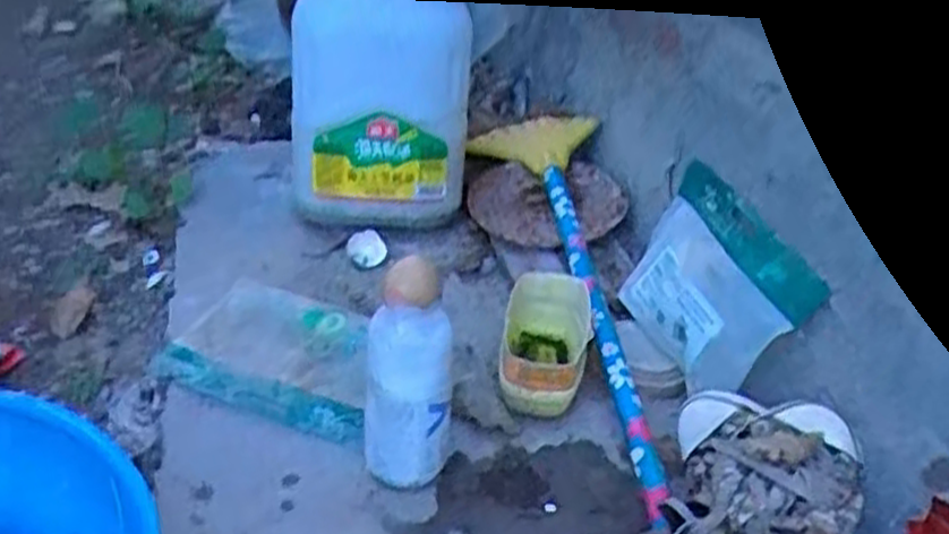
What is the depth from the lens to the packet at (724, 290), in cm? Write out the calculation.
Edges: (686, 168), (824, 304)
True size parallel to the image plane ≈ 17.7 cm
Apparent size = √((824 − 686)² + (304 − 168)²) = 194 px
Focal length ≈ 910 px
Distance from the camera = focal length × true size ÷ apparent size = 910 × 17.7 ÷ 194 = 83.0 cm
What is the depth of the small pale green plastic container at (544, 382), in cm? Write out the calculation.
Edges: (557, 272), (534, 416)
True size parallel to the image plane ≈ 13.6 cm
Apparent size = √((557 − 534)² + (416 − 272)²) = 146 px
Distance from the camera = focal length × true size ÷ apparent size = 910 × 13.6 ÷ 146 = 84.8 cm
